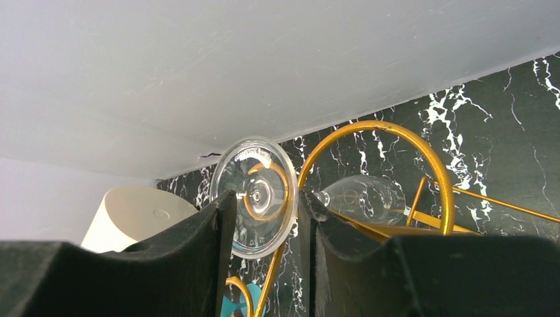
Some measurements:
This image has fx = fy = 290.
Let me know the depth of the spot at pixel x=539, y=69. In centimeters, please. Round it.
36 cm or so.

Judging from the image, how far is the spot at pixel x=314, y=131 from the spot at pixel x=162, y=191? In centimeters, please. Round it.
Looks like 42 cm.

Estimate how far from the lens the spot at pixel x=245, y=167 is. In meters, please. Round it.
0.18 m or so.

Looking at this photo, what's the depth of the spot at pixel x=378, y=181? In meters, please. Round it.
Close to 0.46 m.

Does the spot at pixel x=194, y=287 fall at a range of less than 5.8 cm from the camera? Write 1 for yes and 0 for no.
0

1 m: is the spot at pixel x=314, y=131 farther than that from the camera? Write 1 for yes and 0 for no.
0

